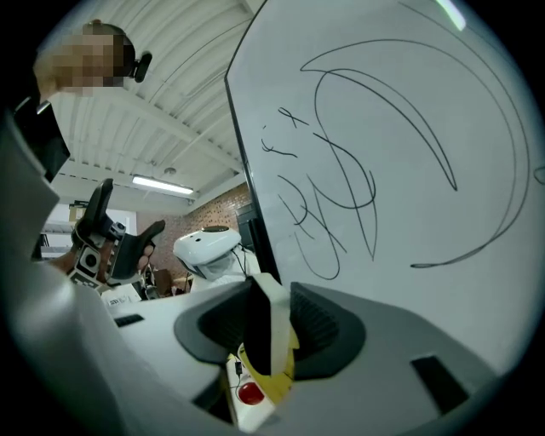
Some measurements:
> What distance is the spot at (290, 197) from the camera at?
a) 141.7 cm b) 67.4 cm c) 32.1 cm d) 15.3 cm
d)
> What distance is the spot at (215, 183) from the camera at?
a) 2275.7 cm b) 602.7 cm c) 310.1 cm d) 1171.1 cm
c)
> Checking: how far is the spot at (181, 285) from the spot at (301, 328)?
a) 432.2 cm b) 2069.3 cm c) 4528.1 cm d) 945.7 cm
a)
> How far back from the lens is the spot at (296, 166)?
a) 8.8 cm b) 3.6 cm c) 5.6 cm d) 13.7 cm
d)
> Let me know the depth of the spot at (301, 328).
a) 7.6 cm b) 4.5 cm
a)
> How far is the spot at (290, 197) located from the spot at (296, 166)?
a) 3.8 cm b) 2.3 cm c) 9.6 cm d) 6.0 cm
a)
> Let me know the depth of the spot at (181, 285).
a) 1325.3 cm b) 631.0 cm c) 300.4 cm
c)
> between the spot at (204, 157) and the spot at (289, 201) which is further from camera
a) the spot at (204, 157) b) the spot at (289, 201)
a)
